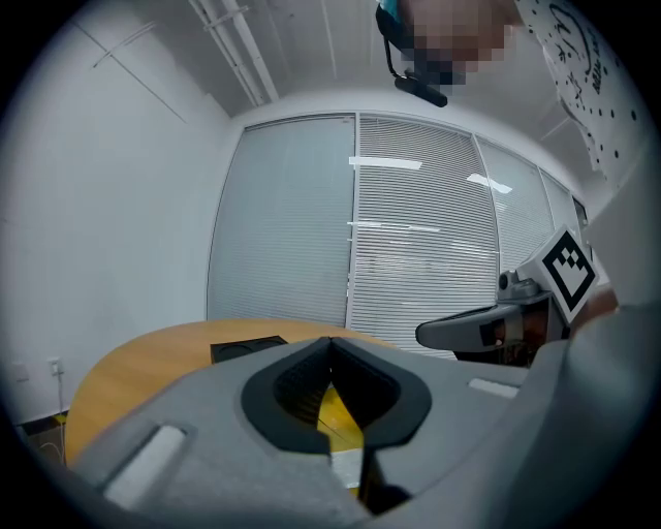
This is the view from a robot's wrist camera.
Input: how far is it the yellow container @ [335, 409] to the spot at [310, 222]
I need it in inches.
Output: about 38.5 inches
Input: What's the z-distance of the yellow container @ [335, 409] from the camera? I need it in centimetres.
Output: about 25.3 centimetres
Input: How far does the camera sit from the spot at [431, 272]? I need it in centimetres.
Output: about 91.7 centimetres
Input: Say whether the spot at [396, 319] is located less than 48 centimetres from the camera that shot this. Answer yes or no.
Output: no
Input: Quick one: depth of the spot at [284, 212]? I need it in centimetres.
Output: about 105.4 centimetres
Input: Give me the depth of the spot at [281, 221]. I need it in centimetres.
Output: about 105.0 centimetres
